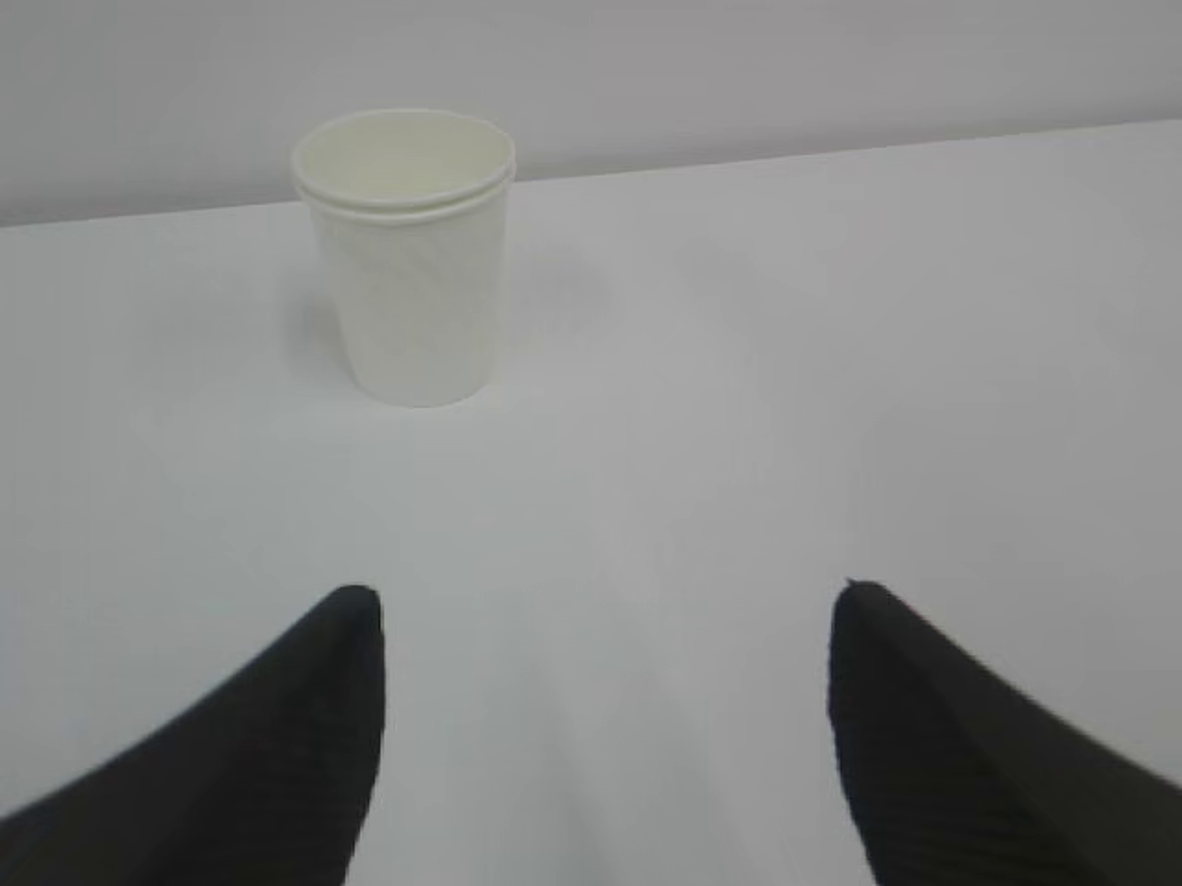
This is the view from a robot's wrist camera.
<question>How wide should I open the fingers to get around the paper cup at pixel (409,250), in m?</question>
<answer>Roughly 0.058 m.</answer>
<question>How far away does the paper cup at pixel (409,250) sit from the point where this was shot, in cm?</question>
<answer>Roughly 28.5 cm.</answer>
